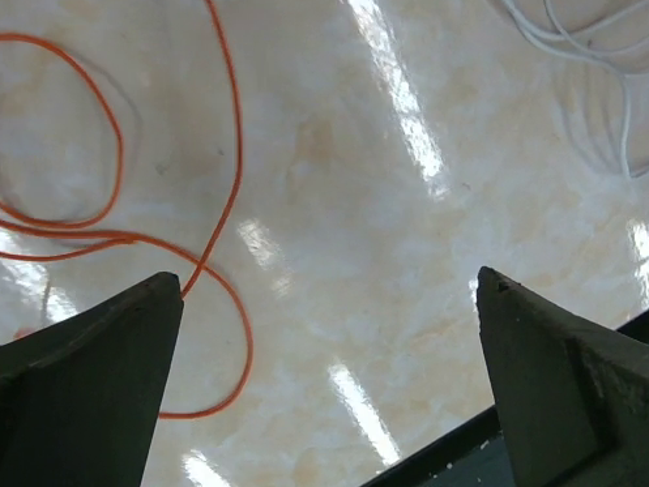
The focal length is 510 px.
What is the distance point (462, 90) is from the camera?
0.213 m

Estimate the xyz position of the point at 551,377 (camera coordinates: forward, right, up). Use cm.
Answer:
(9.9, 4.4, -2.6)

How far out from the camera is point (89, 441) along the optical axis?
0.312 ft

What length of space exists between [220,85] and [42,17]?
0.203ft

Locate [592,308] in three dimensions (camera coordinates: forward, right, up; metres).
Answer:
(0.277, 0.145, -0.035)

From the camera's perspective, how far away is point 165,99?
0.184 metres

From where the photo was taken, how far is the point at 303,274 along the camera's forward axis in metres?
0.224

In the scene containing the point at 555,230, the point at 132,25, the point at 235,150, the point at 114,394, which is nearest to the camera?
the point at 114,394

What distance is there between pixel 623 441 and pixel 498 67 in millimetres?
175

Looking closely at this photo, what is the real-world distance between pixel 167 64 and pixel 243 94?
1.14 inches

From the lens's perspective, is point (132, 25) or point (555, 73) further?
point (555, 73)

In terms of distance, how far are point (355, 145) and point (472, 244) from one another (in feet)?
0.252

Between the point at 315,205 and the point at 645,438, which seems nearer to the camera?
the point at 645,438

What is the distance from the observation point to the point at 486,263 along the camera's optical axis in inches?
9.72

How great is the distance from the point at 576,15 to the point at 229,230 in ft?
0.572

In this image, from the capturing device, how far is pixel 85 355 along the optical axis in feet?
0.304

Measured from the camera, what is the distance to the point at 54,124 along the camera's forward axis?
0.177 m

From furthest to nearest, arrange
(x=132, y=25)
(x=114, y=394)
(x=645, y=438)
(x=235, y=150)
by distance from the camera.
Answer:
(x=235, y=150) > (x=132, y=25) > (x=114, y=394) > (x=645, y=438)

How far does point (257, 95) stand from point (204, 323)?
0.098 meters

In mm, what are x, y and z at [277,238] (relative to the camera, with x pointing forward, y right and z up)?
(215, -20, 2)

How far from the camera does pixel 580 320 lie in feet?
0.345

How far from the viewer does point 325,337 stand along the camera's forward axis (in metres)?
0.238
